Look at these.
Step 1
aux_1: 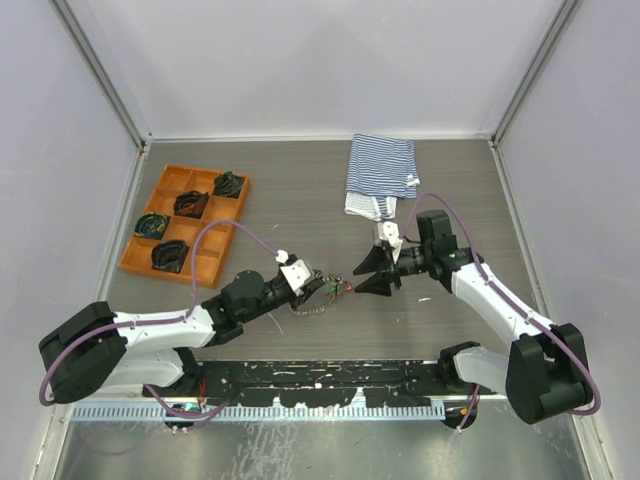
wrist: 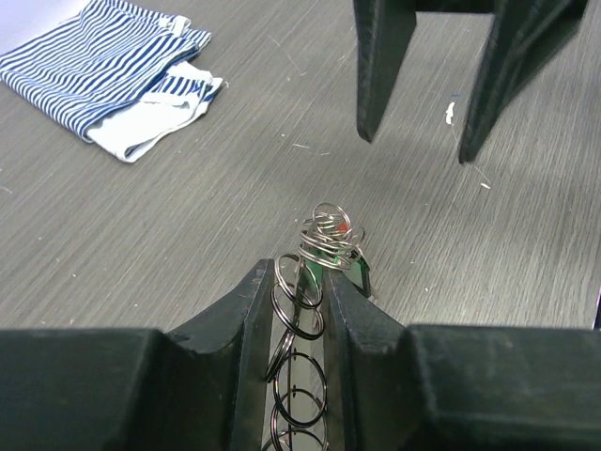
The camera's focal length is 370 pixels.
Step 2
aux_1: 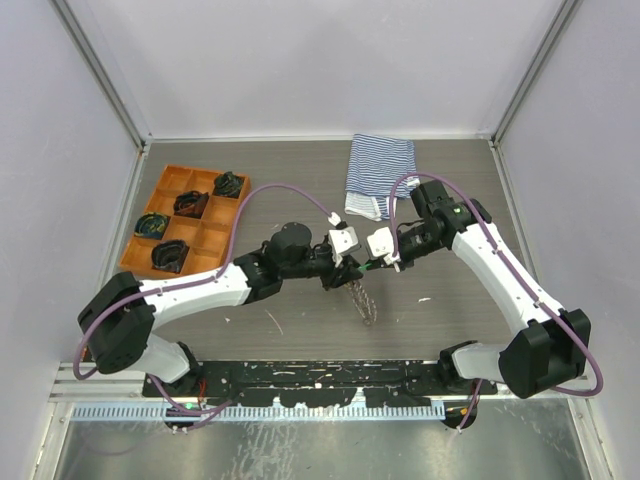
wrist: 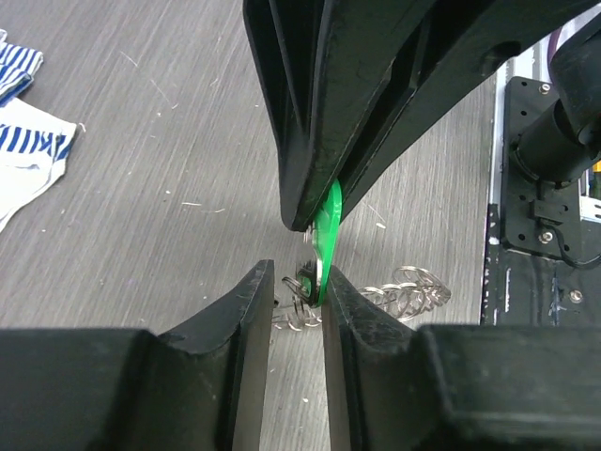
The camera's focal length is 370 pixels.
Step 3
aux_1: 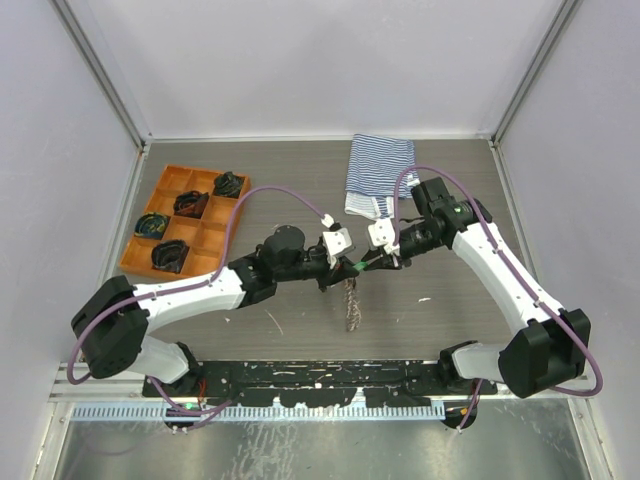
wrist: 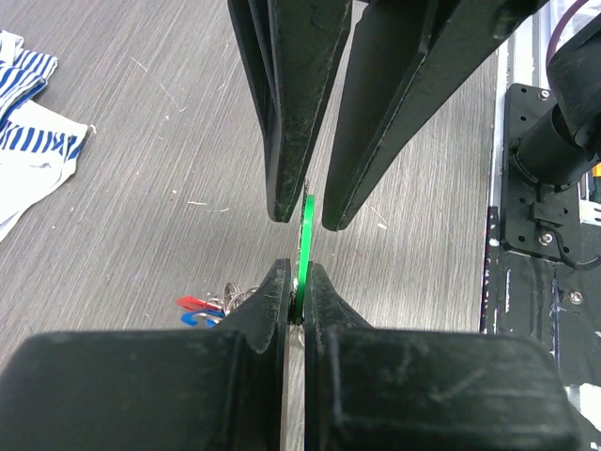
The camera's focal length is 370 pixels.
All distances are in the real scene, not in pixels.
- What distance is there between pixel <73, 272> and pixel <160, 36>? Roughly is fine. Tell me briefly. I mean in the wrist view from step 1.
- Looks like 315 mm.
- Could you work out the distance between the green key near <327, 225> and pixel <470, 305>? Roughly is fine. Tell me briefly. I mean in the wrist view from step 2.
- Approximately 247 mm.
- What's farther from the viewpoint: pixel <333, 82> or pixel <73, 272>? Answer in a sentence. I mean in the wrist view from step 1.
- That would be pixel <333, 82>.
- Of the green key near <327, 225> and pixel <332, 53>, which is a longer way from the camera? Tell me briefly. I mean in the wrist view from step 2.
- The green key near <327, 225>, by depth.
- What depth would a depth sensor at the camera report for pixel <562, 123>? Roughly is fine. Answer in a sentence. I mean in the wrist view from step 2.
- I'd say 304 mm.
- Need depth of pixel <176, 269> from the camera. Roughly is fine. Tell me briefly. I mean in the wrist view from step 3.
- Roughly 313 mm from the viewpoint.
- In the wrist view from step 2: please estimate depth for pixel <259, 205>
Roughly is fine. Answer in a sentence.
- Its depth is about 333 mm.
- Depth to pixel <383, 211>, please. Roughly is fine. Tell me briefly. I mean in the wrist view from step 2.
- Depth: 338 mm.
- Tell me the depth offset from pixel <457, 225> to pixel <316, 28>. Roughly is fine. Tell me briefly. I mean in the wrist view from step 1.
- Roughly 165 mm farther from the camera.
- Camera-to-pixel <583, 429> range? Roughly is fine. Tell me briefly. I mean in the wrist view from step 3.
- About 276 mm.
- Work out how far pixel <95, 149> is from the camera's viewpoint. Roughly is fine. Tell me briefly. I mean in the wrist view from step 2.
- 344 mm from the camera.
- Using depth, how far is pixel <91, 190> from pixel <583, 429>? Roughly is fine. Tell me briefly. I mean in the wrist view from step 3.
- About 452 mm.
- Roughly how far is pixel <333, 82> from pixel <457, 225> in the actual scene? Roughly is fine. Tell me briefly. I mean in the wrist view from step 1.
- 212 mm or so.
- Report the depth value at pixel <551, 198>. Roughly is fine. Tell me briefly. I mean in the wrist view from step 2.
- Roughly 340 mm from the viewpoint.
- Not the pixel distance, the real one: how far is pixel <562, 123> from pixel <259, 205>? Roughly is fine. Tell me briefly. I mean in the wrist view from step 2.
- Around 266 mm.
